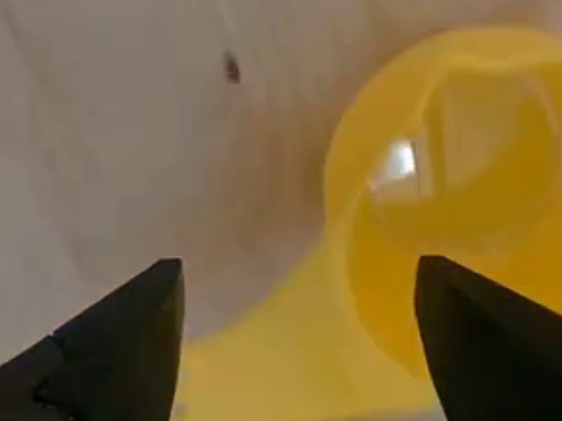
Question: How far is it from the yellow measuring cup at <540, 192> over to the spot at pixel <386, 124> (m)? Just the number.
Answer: 0.050

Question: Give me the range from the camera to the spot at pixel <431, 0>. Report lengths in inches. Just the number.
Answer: 5.5

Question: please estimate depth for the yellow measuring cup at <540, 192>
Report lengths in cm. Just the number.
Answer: 15.7

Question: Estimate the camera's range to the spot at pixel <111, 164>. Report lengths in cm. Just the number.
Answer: 15.1

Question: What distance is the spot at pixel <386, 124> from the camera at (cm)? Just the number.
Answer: 13.2

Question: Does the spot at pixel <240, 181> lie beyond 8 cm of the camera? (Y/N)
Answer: Y.

